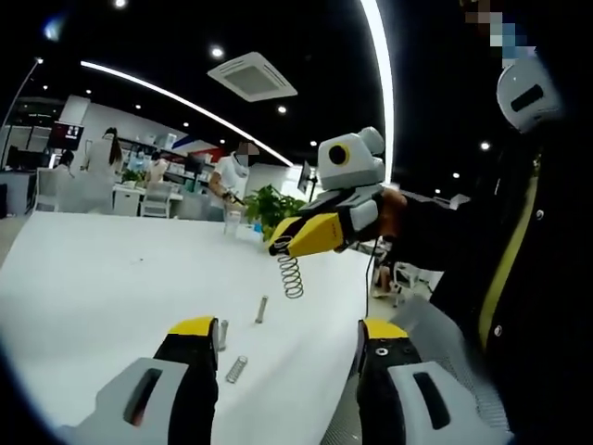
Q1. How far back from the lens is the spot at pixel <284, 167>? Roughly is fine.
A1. About 585 centimeters

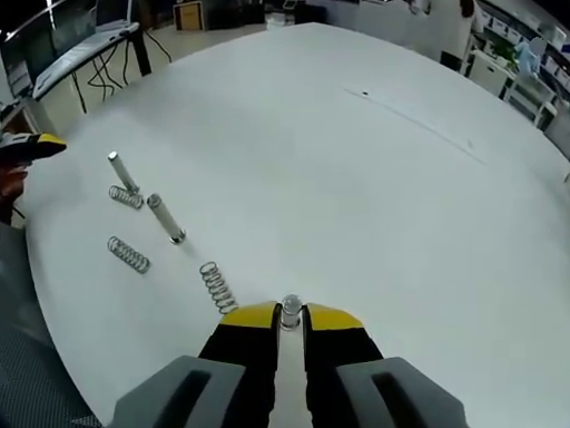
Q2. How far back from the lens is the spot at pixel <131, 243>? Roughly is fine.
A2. About 20 centimeters

